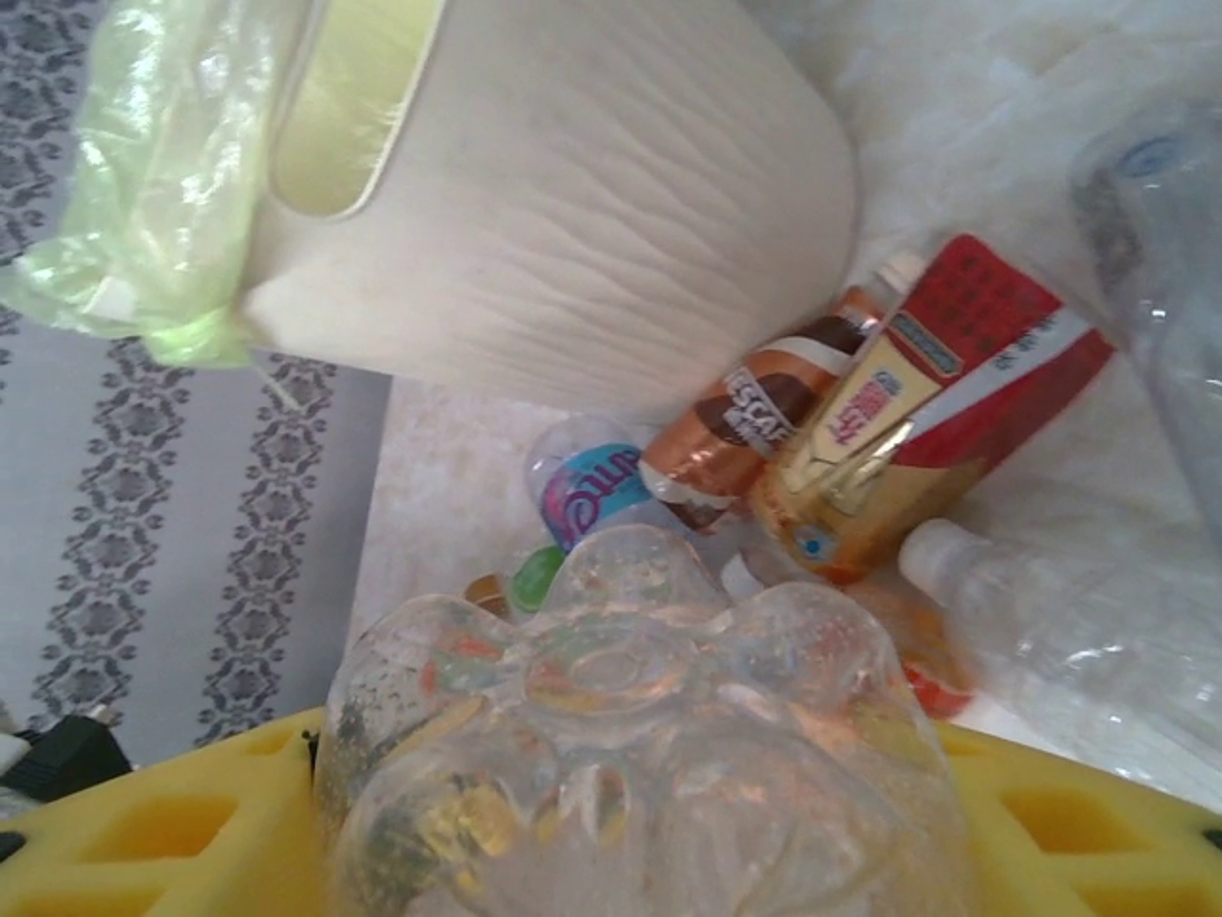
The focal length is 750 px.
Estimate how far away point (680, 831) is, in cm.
6.5
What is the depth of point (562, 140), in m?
0.251
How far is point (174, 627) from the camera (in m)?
0.697
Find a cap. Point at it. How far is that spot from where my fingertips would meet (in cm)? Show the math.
Where the fingertips would meet: pixel (616, 750), depth ≈ 9.3 cm
Cap: pixel (936, 553), depth ≈ 29.2 cm
Ahead = object depth - fingertip depth = 29.2 - 9.3 = 19.9 cm
Right of the fingertips ≈ 12.6 cm
Down from the fingertips ≈ -0.2 cm
Distance = sqrt(ahead^2 + right^2 + down^2) = sqrt(19.9^2 + 12.6^2 + (-0.2)^2) = 23.6 cm
